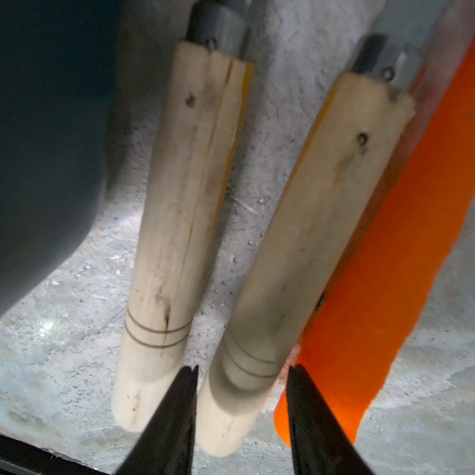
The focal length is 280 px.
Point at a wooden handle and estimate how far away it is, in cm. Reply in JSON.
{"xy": [187, 198], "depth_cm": 7.5}
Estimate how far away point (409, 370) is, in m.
0.107
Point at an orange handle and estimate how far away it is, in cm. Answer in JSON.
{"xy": [437, 189], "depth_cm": 7.2}
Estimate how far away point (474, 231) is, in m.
0.087
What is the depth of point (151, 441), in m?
0.065
